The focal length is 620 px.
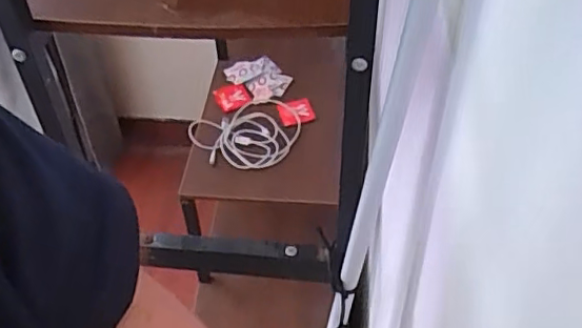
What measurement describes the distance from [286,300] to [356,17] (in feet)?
1.713

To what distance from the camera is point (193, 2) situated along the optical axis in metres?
0.528

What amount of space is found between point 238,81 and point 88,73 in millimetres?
713

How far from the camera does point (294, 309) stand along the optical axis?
1.142m

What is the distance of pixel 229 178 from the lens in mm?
1080

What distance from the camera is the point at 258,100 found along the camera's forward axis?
120.1 centimetres

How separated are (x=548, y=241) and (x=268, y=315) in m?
0.681

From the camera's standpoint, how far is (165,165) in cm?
193.7

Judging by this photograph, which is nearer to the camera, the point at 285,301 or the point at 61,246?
the point at 61,246

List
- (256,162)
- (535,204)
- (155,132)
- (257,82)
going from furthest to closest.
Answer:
(155,132), (257,82), (256,162), (535,204)

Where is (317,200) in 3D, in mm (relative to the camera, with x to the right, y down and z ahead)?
(42, 59, 1017)

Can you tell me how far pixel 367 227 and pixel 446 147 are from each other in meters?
0.125

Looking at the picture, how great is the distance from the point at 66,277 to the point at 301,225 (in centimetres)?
73.8

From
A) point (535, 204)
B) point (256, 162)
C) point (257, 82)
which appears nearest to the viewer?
point (535, 204)

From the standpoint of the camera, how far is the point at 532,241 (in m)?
0.566

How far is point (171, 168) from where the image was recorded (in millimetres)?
1942

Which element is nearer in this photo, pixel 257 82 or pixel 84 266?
pixel 84 266

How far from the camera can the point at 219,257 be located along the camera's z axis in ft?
2.211

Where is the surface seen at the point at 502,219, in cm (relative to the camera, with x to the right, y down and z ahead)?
(18.7, 4.9, 56.6)

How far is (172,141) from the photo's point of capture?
1872mm

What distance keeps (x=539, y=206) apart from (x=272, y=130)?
0.632 meters

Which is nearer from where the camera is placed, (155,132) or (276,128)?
(276,128)

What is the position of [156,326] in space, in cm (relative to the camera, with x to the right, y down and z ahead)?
(-8.0, 9.7, 36.5)
